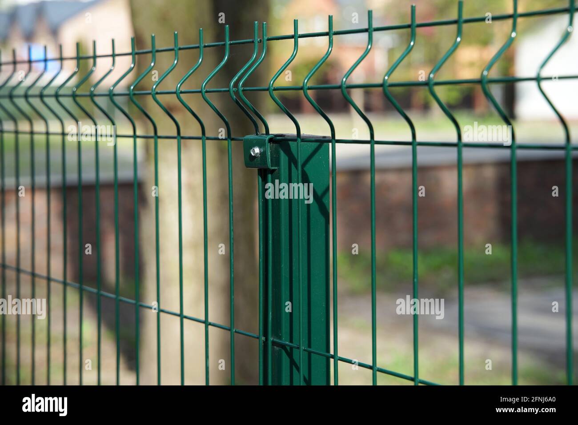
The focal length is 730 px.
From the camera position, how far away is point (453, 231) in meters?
10.8

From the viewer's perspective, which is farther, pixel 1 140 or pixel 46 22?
pixel 46 22

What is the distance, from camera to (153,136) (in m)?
2.42

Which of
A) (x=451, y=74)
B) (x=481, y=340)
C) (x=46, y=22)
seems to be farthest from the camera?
(x=46, y=22)

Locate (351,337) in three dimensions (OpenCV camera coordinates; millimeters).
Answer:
(594, 1194, 6977)

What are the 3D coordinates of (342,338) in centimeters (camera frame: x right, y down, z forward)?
(51, 120, 697)

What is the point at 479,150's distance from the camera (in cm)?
1517

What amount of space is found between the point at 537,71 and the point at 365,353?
5.16m

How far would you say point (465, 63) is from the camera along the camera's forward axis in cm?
2814

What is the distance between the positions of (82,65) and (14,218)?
62.7 ft

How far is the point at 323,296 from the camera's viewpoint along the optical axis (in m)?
2.19

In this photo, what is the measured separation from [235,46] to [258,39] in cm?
276

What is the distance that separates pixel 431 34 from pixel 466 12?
9.65 ft

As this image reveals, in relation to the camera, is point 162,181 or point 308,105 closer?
point 162,181

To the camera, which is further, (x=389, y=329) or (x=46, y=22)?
(x=46, y=22)

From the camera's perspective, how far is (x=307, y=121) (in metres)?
30.9

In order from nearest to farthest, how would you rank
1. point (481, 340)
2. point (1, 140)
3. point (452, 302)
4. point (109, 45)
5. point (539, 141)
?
1. point (1, 140)
2. point (481, 340)
3. point (452, 302)
4. point (539, 141)
5. point (109, 45)

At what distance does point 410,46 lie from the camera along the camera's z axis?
1.71m

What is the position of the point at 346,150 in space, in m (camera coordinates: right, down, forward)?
(1.49, -1.61, 18.83)

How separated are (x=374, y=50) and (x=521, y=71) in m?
7.94

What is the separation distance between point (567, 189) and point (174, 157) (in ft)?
11.1

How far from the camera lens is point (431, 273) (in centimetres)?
956

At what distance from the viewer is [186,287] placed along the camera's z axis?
15.2 ft
